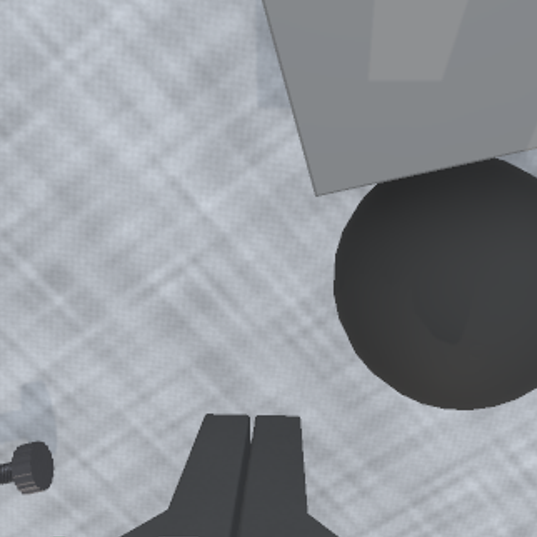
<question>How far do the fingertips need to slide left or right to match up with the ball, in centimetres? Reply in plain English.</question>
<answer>Should be 3.0 cm to the right.</answer>
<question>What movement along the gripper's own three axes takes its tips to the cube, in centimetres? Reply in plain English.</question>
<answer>Looks like 2.3 cm to the right, 7.1 cm up and 0.4 cm back.</answer>
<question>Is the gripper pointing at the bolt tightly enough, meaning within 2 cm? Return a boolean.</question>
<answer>false</answer>
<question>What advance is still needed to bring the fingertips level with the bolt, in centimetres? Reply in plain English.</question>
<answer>Roughly 2.2 cm.</answer>
